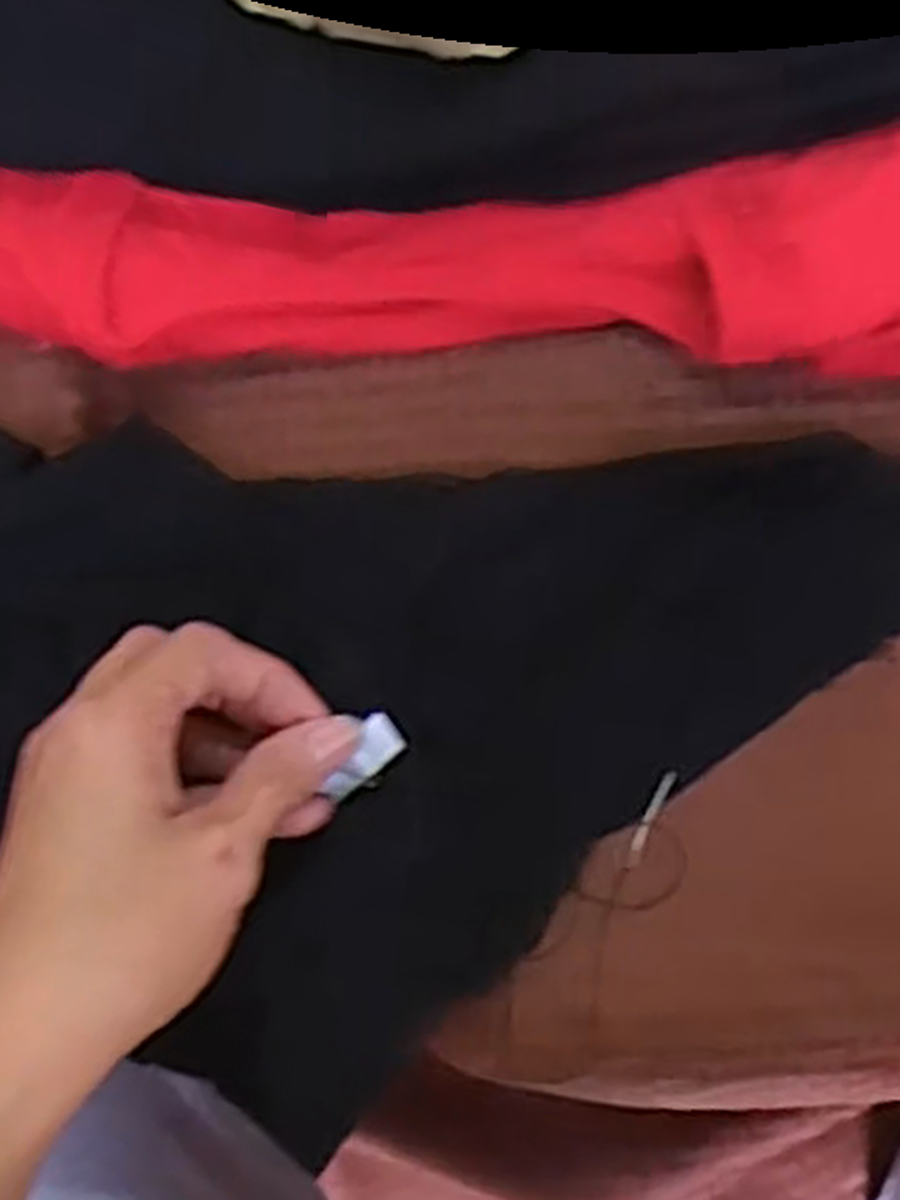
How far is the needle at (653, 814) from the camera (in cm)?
43.6
